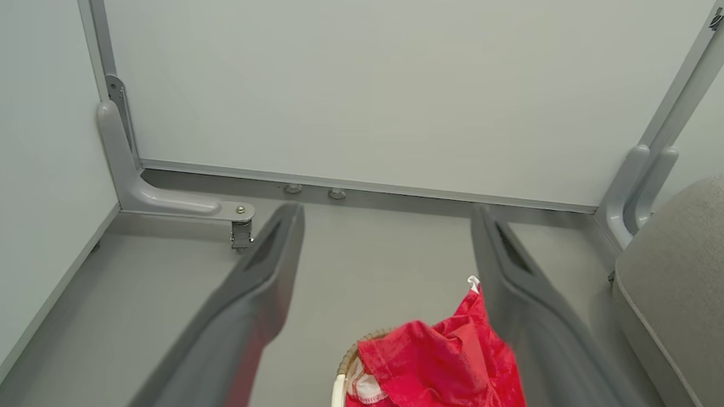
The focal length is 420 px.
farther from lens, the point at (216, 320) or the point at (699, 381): The point at (699, 381)
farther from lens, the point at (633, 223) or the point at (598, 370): The point at (633, 223)
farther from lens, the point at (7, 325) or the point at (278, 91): The point at (278, 91)
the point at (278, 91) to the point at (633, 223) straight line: 779 mm
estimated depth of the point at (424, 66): 708 mm
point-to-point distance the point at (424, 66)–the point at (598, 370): 699 mm
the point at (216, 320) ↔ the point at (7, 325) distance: 537 mm
